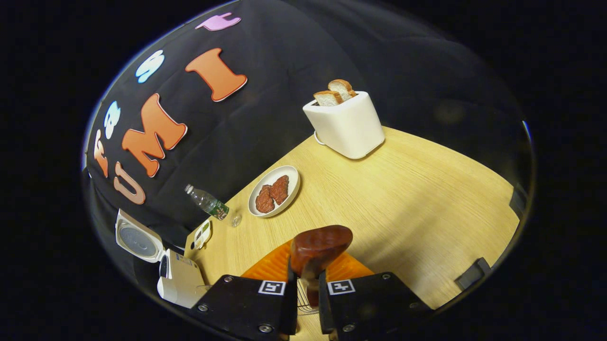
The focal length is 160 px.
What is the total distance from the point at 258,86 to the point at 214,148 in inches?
12.86

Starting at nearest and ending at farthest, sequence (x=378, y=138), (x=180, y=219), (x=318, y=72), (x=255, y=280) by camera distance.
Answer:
(x=255, y=280) → (x=378, y=138) → (x=318, y=72) → (x=180, y=219)

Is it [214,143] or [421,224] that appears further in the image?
[214,143]

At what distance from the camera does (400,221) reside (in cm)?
19.8

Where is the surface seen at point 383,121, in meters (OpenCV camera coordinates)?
(0.386, -0.293, 0.643)

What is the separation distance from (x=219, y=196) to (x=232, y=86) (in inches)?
21.82

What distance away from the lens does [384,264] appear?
0.161 meters

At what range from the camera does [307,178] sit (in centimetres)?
42.5

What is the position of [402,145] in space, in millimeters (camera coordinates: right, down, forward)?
(232, -77, 304)

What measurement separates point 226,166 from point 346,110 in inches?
21.21

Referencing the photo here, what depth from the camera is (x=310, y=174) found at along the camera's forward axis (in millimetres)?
428

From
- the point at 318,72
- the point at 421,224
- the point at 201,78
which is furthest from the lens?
the point at 318,72

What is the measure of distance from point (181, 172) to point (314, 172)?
0.583 m

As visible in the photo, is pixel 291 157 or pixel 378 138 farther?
pixel 291 157

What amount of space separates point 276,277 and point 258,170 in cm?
61.0

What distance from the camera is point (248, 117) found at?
1.713ft

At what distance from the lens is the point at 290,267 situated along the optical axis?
0.293 feet

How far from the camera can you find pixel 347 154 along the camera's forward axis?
34.4 centimetres

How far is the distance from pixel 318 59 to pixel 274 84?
23.5 centimetres

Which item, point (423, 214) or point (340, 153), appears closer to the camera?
point (423, 214)

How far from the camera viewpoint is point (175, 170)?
1.630 feet

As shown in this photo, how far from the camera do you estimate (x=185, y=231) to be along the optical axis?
64.3 cm

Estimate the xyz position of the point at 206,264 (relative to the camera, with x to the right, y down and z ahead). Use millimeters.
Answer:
(-361, 377, 372)
